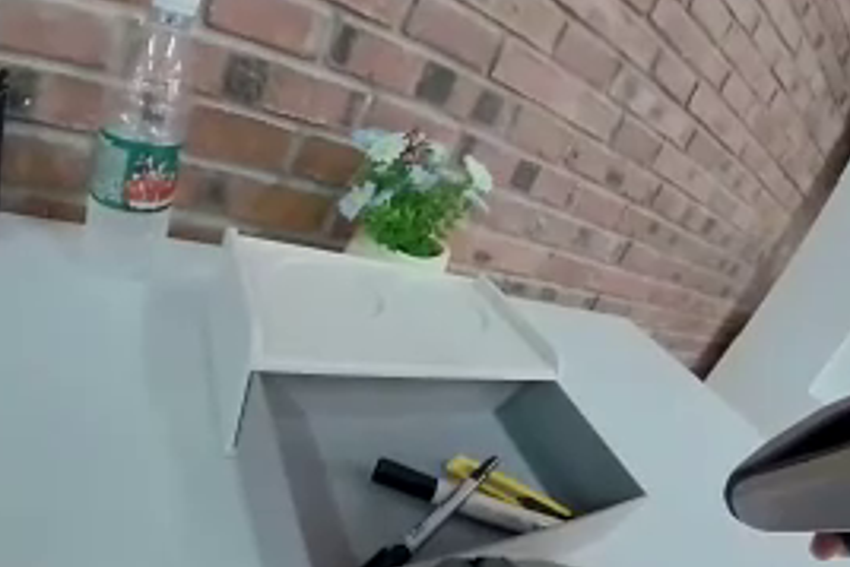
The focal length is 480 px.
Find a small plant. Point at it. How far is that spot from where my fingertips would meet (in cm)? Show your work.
Where the fingertips would meet: pixel (495, 535), depth ≈ 11.0 cm
Small plant: pixel (417, 194), depth ≈ 43.5 cm
Ahead = object depth - fingertip depth = 43.5 - 11.0 = 32.5 cm
Right of the fingertips ≈ -5.0 cm
Down from the fingertips ≈ -16.6 cm
Distance = √(ahead² + right² + down²) = √(32.5² + (-5.0)² + (-16.6)²) = 36.8 cm
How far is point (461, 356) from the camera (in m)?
0.332
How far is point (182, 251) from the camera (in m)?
0.425
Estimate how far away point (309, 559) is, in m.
0.168
